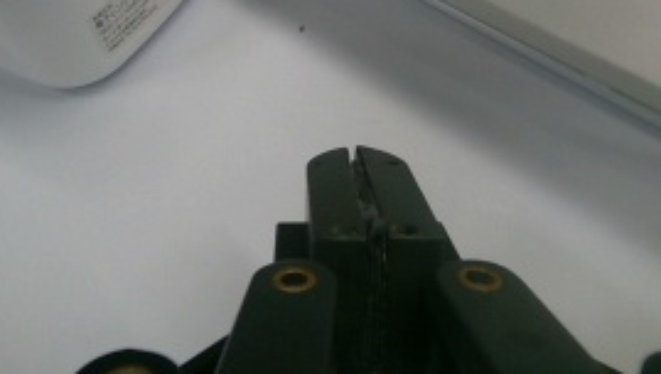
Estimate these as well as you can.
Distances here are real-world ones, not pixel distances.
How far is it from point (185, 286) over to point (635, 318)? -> ~5.1 in
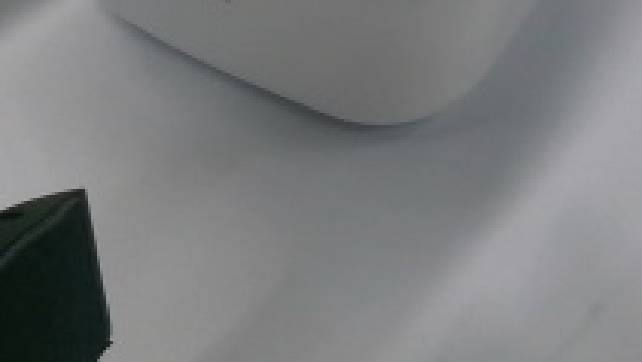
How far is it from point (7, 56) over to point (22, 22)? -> ~0.4 in
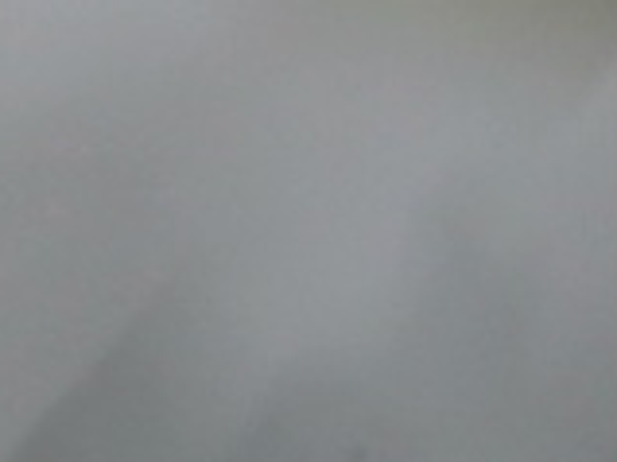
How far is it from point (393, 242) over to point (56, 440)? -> ~2.6 in
